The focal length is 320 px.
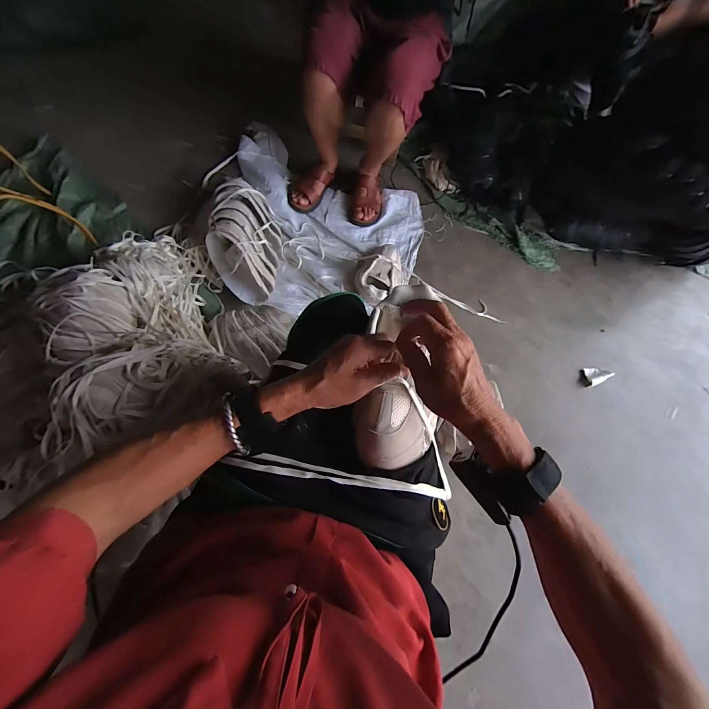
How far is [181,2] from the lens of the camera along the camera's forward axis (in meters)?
1.798

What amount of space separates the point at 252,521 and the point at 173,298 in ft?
2.648

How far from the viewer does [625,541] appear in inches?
42.63

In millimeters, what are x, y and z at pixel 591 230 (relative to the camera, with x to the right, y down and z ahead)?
(1002, -523, 1347)

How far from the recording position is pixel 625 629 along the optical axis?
0.719 feet

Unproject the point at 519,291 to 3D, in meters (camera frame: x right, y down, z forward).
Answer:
(0.677, -0.257, 1.300)

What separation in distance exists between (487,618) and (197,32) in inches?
120.97

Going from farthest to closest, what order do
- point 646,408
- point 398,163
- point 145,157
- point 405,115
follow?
point 145,157 → point 398,163 → point 646,408 → point 405,115

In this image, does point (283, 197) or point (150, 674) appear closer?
point (150, 674)

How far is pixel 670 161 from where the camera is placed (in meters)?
1.016

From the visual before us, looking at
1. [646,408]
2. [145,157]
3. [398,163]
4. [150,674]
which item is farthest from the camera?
[145,157]

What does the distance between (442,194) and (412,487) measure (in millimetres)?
1372

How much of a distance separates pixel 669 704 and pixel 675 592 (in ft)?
4.195

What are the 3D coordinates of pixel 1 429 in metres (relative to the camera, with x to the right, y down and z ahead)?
(-0.881, 0.186, 0.792)

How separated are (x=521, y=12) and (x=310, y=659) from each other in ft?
8.343

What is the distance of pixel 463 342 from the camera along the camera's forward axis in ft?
0.942

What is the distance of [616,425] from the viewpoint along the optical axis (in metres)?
1.177

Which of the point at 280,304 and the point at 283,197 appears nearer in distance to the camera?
the point at 280,304

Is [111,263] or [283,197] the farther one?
[283,197]

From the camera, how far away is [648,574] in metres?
1.041

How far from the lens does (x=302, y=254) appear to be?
122.7 cm

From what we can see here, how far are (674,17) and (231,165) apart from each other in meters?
1.921

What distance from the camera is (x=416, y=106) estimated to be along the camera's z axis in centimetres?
83.8
